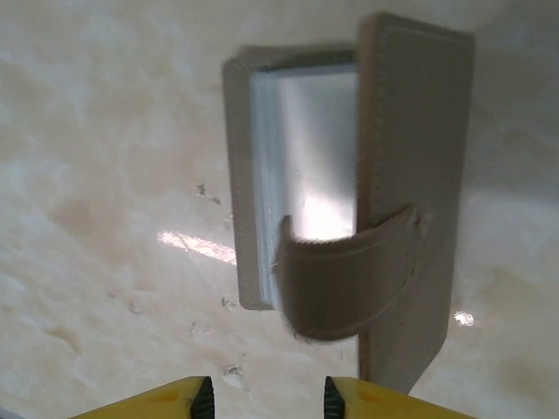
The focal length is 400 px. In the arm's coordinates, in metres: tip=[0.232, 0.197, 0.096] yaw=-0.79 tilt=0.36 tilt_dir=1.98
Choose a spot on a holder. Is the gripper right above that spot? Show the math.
Holder: pixel (347, 201)
Spot straight below the gripper: (333, 269)
Gap right in the picture: about 0.004 m
Gap up in the picture: about 0.030 m
Picture right, in the arm's axes = (cos(yaw), sin(yaw)) = (cos(-0.79), sin(-0.79)) = (0.704, -0.710)
Picture up, in the arm's axes = (-sin(yaw), cos(yaw)) = (0.710, 0.704)
Move = gap right * picture right + gap up * picture up = 0.004 * (0.704, -0.710) + 0.030 * (0.710, 0.704) = (0.024, 0.018) m
New position = tip + move = (0.232, 0.197) + (0.024, 0.018) = (0.256, 0.215) m
Length of the move = sqrt(0.024^2 + 0.018^2) = 0.030 m
Lined up (within 0.02 m)? 0.030 >= 0.02, so no
